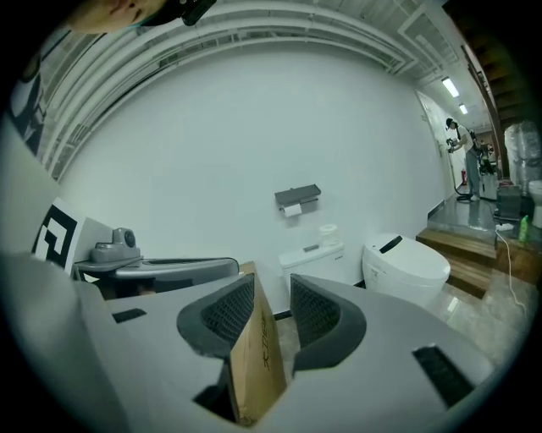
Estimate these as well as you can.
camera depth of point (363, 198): 90.3 centimetres.
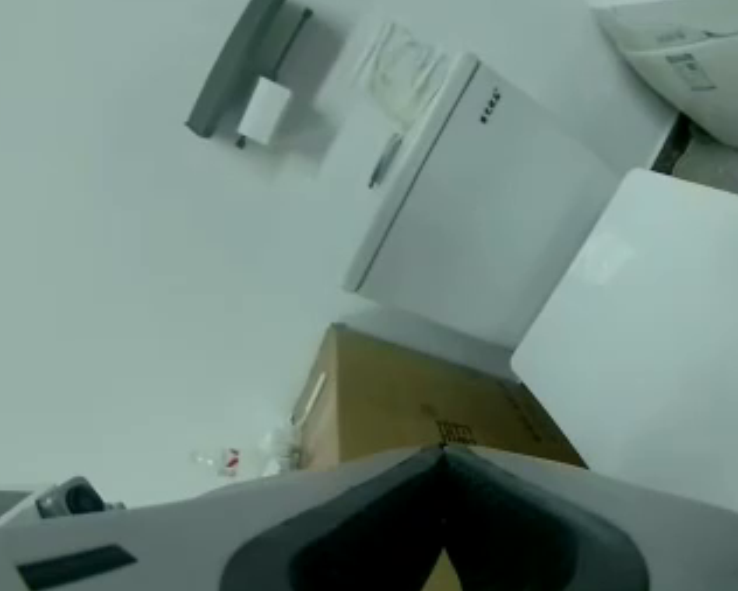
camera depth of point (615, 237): 38.9 centimetres.
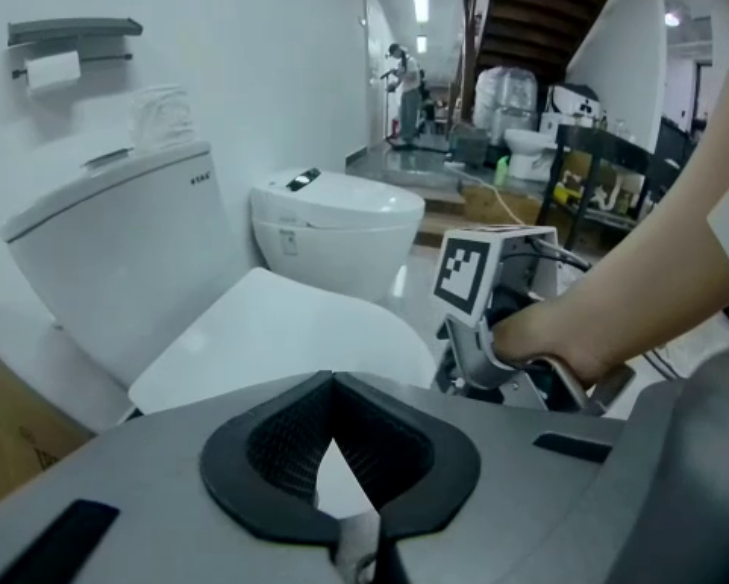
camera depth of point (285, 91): 79.4 centimetres.
